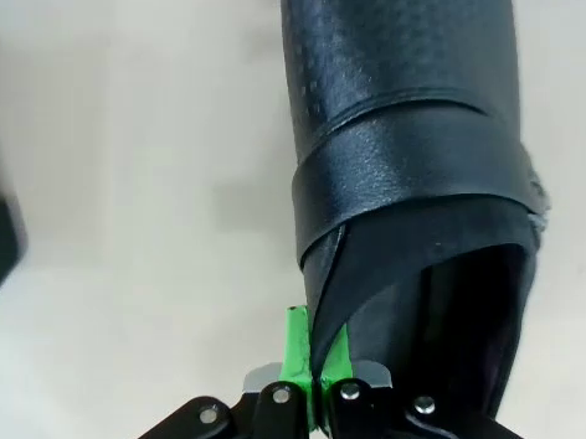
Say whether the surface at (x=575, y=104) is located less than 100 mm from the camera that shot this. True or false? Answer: false
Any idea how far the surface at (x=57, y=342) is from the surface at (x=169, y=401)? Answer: 98 mm
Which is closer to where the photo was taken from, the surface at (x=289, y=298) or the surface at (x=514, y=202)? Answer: the surface at (x=514, y=202)
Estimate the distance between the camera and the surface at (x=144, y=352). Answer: 295 mm
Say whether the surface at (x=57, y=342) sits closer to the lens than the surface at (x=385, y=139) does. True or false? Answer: false
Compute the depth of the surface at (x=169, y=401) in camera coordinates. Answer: 311 mm
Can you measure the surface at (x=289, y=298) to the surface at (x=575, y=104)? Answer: 196 mm
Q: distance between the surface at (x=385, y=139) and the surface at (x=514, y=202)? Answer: 33 mm
